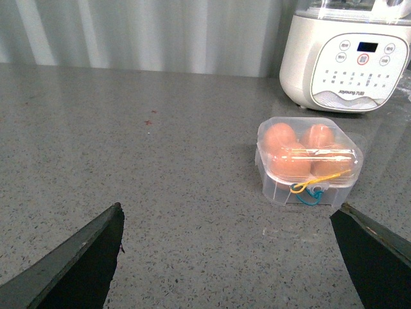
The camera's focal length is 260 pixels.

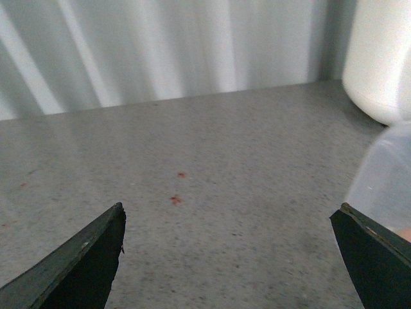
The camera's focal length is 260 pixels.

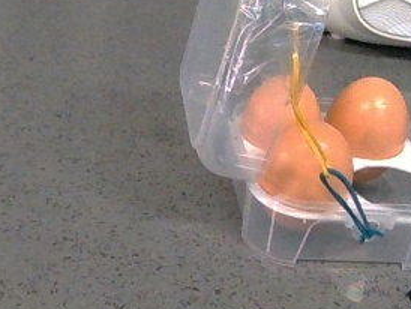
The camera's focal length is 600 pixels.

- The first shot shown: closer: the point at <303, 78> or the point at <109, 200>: the point at <109, 200>
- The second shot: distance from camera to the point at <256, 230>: 250 mm
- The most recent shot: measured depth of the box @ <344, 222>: 271 mm
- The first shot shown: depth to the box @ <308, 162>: 261 mm
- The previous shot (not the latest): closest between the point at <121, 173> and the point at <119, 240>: the point at <119, 240>
